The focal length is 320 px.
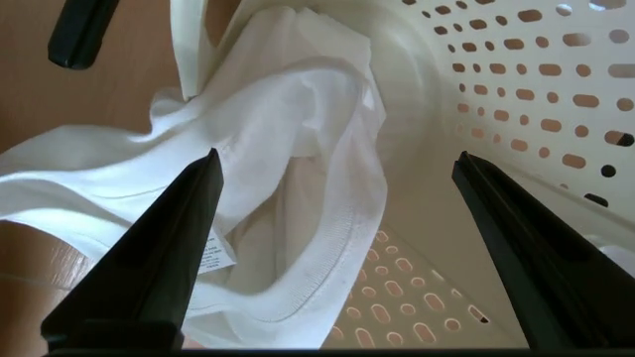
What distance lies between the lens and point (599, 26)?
29.0 centimetres

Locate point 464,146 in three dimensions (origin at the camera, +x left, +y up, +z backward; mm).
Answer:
(-225, 46, -477)

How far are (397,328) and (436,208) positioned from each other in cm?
19.4

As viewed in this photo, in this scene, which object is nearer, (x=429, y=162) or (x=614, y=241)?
(x=614, y=241)

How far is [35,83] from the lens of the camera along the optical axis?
40.9 cm

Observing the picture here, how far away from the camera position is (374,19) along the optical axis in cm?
46.5

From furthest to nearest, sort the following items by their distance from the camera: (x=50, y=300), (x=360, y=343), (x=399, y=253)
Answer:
(x=50, y=300), (x=399, y=253), (x=360, y=343)

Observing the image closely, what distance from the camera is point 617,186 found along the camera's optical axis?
0.324 m

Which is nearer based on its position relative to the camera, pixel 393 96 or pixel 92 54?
pixel 92 54

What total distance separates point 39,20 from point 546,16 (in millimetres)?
575

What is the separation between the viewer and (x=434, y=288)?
1.173ft

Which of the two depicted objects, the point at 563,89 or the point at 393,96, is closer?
the point at 563,89

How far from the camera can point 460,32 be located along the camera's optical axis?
42.9 centimetres

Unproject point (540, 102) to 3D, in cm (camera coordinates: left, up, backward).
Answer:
(-27.3, 9.0, -38.3)

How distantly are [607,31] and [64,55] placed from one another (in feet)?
1.899

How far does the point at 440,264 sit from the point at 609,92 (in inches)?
9.71

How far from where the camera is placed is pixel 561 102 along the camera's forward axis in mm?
361

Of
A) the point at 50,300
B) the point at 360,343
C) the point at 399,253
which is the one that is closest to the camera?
the point at 360,343

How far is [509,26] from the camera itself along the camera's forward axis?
0.362 meters

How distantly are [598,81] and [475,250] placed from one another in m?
0.216

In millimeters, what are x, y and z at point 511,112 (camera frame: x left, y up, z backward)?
(-263, 86, -424)

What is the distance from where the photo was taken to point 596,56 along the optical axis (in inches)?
12.17

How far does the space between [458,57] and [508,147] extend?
0.148 meters
